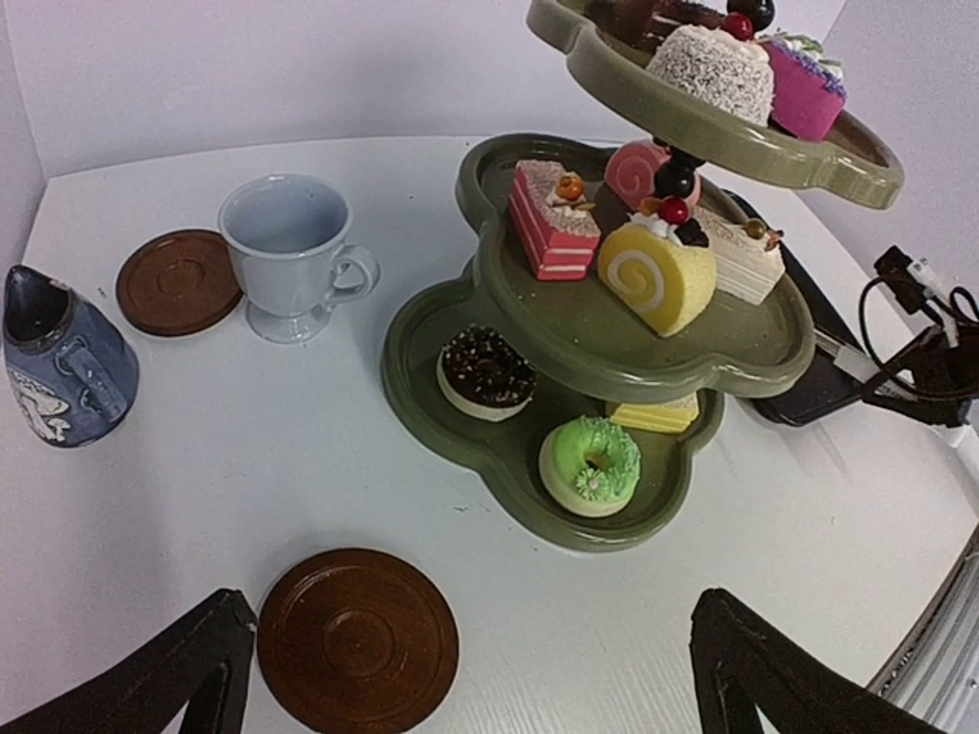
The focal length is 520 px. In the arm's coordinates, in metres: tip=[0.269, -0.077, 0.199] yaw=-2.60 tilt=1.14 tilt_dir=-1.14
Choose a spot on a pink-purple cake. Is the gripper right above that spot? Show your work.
Pink-purple cake: pixel (811, 95)
Going straight down, the gripper lands at: (389, 679)
Offset right in the image ~ 0.131 m
Offset up in the image ~ 0.178 m
Image right, in the arm's axes = (cos(yaw), sin(yaw)) = (cos(-2.60), sin(-2.60)) = (-0.857, -0.516)
Image up, in the arm's axes = (-sin(yaw), cos(yaw)) = (0.516, -0.857)
Move = offset right * image right + offset up * image up = 0.131 * (-0.857, -0.516) + 0.178 * (0.516, -0.857) = (-0.020, -0.220) m
Goal = tip + move = (0.269, -0.077) + (-0.020, -0.220) = (0.249, -0.297) m
Length of the move = sqrt((-0.020)**2 + (-0.220)**2) = 0.221 m
Lined up (within 0.02 m)? 0.221 >= 0.02, so no
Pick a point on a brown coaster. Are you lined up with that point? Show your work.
Brown coaster: pixel (178, 289)
Going straight down, the gripper lands at: (389, 679)
Offset right in the image ~ -0.191 m
Offset up in the image ~ 0.248 m
Image right, in the arm's axes = (cos(yaw), sin(yaw)) = (cos(-2.60), sin(-2.60)) = (-0.857, -0.516)
Image up, in the arm's axes = (-sin(yaw), cos(yaw)) = (0.516, -0.857)
Move = offset right * image right + offset up * image up = -0.191 * (-0.857, -0.516) + 0.248 * (0.516, -0.857) = (0.292, -0.114) m
Goal = tip + move = (0.269, -0.077) + (0.292, -0.114) = (0.561, -0.191) m
Length of the move = sqrt(0.292**2 + (-0.114)**2) = 0.313 m
Lined up (within 0.02 m)? 0.313 >= 0.02, so no
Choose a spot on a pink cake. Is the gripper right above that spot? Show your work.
Pink cake: pixel (559, 233)
Going straight down, the gripper lands at: (389, 679)
Offset right in the image ~ 0.051 m
Offset up in the image ~ 0.183 m
Image right, in the arm's axes = (cos(yaw), sin(yaw)) = (cos(-2.60), sin(-2.60)) = (-0.857, -0.516)
Image up, in the arm's axes = (-sin(yaw), cos(yaw)) = (0.516, -0.857)
Move = offset right * image right + offset up * image up = 0.051 * (-0.857, -0.516) + 0.183 * (0.516, -0.857) = (0.051, -0.183) m
Goal = tip + move = (0.269, -0.077) + (0.051, -0.183) = (0.320, -0.260) m
Length of the move = sqrt(0.051**2 + (-0.183)**2) = 0.190 m
Lined up (within 0.02 m)? 0.190 >= 0.02, so no
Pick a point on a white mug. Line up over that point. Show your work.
White mug: pixel (283, 222)
Going straight down, the gripper lands at: (389, 679)
Offset right in the image ~ -0.106 m
Offset up in the image ~ 0.269 m
Image right, in the arm's axes = (cos(yaw), sin(yaw)) = (cos(-2.60), sin(-2.60)) = (-0.857, -0.516)
Image up, in the arm's axes = (-sin(yaw), cos(yaw)) = (0.516, -0.857)
Move = offset right * image right + offset up * image up = -0.106 * (-0.857, -0.516) + 0.269 * (0.516, -0.857) = (0.230, -0.176) m
Goal = tip + move = (0.269, -0.077) + (0.230, -0.176) = (0.499, -0.253) m
Length of the move = sqrt(0.230**2 + (-0.176)**2) = 0.290 m
Lined up before the move (within 0.02 m)? 0.290 >= 0.02, so no
